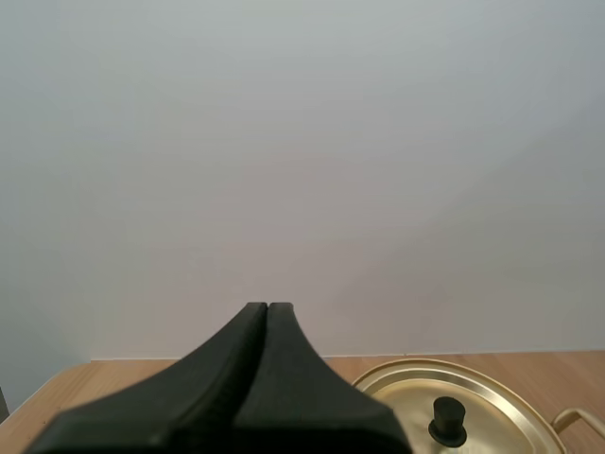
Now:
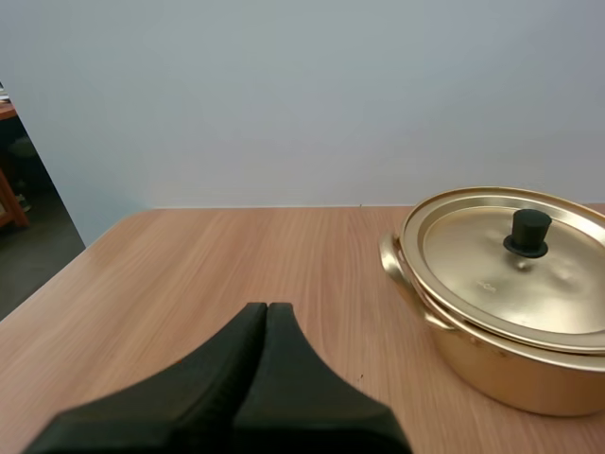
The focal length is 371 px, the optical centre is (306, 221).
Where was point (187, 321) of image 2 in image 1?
out of view
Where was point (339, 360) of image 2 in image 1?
out of view
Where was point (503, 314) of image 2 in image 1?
out of view
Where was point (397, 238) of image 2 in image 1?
hidden
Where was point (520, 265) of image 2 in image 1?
out of view
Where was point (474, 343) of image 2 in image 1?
out of view
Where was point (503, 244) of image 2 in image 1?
[428, 430]
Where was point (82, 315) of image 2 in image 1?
out of view
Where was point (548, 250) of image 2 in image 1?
[467, 437]
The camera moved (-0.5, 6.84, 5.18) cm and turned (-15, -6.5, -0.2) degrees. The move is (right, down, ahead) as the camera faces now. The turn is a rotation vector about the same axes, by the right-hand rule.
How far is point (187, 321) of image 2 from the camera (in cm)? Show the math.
In image 1: out of view, so can't triangulate
Depth ≈ 32.6 cm
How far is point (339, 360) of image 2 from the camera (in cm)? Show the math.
In image 1: out of view, so can't triangulate
Depth ≈ 27.4 cm
